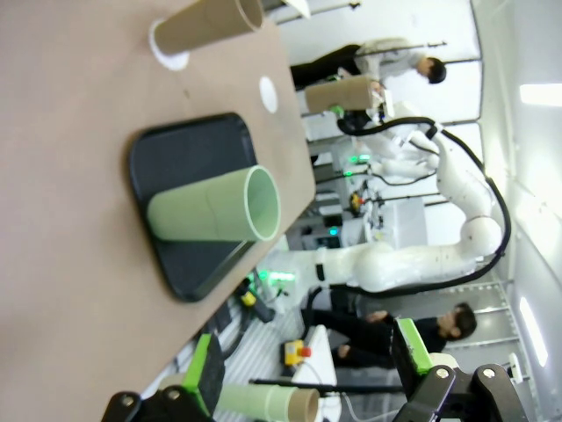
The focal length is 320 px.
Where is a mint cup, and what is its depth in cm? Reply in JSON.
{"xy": [231, 207], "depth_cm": 33.2}
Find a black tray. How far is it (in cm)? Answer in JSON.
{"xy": [172, 156], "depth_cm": 45.3}
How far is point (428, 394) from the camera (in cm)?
8.1
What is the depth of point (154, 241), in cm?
39.9
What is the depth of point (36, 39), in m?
0.238
